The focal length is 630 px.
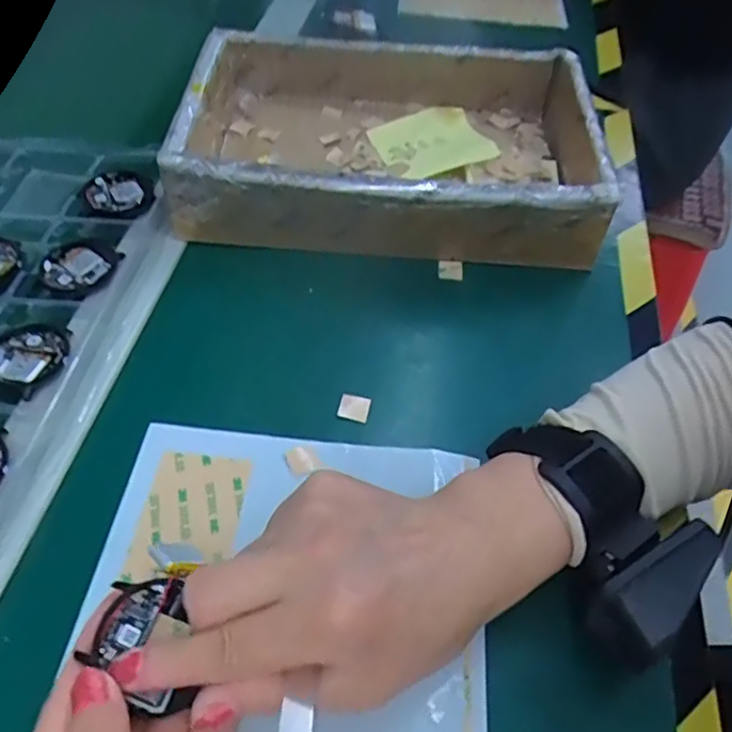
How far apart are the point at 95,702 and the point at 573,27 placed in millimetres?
672

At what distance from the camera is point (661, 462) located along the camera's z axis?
0.263 meters

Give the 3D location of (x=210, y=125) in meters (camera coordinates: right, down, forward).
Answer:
(-0.106, -0.165, 0.429)

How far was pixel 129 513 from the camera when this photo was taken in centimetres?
29.4

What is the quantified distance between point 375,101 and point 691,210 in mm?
674

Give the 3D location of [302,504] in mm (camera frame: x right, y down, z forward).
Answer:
(-23, 50, 225)

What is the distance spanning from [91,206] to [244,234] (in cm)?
10.4

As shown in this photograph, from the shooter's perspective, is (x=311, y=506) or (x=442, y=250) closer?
(x=311, y=506)

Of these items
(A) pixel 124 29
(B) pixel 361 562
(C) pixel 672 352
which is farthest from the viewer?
(A) pixel 124 29

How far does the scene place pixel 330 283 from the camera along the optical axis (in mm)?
389

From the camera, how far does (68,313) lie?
1.173ft

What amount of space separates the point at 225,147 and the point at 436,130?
15.3 centimetres

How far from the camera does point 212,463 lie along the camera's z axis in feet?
1.018

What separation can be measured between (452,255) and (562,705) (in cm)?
25.6

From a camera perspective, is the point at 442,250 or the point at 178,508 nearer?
the point at 178,508

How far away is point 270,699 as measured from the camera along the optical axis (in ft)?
0.662

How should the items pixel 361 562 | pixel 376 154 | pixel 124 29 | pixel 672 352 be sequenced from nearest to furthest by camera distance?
pixel 361 562 < pixel 672 352 < pixel 376 154 < pixel 124 29

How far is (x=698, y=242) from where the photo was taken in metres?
0.971

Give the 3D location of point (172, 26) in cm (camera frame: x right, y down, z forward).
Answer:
(-19.2, -33.8, 62.3)

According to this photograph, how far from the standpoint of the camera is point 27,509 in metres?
0.288

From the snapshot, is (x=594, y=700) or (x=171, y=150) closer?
(x=594, y=700)

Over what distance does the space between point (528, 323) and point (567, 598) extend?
0.649ft

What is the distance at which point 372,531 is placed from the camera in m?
0.223
